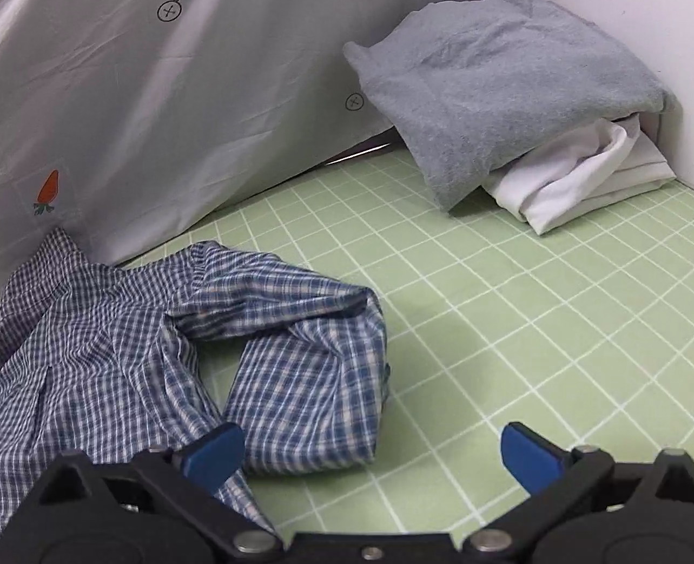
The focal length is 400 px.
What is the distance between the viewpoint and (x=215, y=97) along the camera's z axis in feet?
1.42

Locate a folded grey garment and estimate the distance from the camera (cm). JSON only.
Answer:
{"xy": [503, 86], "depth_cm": 32.9}

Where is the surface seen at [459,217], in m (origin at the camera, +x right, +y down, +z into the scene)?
(0.113, -0.067, 0.395)

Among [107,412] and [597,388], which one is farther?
[107,412]

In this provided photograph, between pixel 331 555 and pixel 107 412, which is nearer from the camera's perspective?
pixel 331 555

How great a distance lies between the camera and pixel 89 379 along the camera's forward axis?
311mm

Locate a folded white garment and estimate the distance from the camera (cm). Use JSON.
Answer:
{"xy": [584, 178], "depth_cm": 32.5}

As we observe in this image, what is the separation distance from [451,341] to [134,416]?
0.25 meters

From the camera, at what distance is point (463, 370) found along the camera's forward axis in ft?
0.81

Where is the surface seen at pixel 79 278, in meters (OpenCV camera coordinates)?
(-0.347, -0.014, 0.436)

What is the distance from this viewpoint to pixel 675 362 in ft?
0.66

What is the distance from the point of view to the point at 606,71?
309 millimetres

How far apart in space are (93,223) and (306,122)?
0.32m

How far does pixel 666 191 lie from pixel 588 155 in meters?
0.14

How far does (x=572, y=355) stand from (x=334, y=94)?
427 millimetres

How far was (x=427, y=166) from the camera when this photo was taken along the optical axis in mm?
374

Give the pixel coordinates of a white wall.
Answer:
(692, 32)

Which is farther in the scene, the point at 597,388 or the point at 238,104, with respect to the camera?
the point at 238,104

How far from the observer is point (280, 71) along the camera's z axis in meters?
0.44

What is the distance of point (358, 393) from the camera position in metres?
0.19
